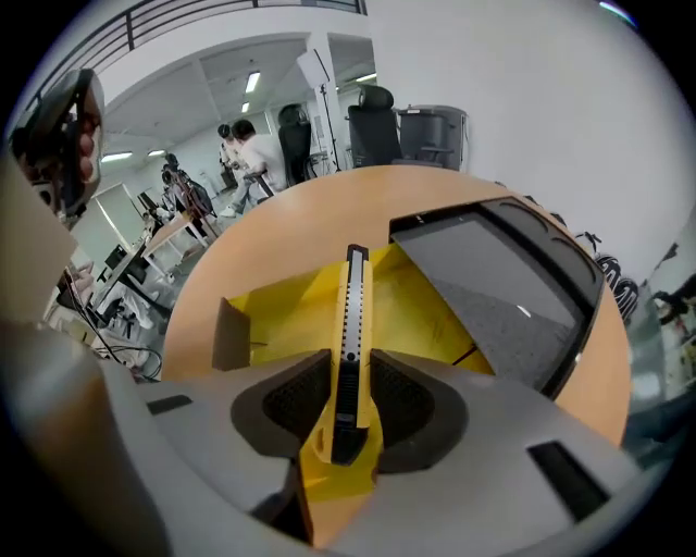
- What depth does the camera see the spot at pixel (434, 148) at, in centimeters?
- Somewhere near 98.7 centimeters.
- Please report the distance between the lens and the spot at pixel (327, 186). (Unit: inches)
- Maybe 21.3 inches.
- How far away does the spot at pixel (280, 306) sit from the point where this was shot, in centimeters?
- Roughly 21.2 centimeters from the viewpoint.
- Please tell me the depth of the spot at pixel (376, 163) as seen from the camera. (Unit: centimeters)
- 96.8 centimeters or so.
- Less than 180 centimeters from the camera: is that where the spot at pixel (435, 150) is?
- Yes
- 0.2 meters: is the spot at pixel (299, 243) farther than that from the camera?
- Yes
